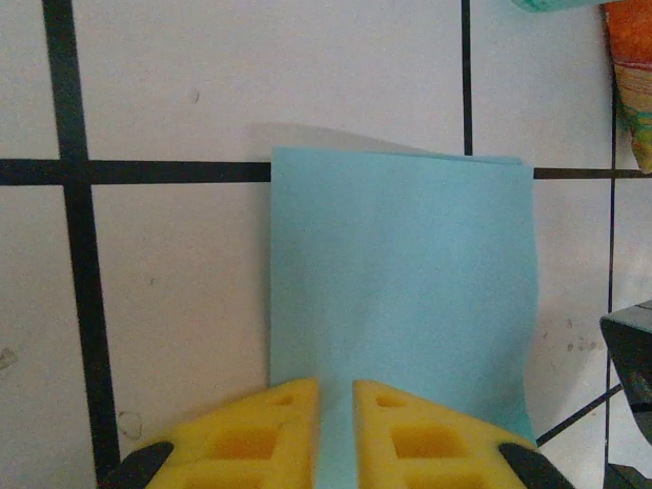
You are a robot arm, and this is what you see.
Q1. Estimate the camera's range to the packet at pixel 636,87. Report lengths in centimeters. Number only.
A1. 16.3

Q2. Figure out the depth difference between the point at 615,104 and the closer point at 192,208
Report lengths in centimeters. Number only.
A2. 9.8

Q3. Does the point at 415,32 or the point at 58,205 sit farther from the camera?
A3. point at 415,32

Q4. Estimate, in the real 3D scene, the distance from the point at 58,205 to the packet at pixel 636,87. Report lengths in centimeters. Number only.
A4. 20.0

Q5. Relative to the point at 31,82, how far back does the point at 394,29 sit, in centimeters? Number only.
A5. 4.0

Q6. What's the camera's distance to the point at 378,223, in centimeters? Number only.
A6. 10.3

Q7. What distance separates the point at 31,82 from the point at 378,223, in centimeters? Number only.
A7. 7.3

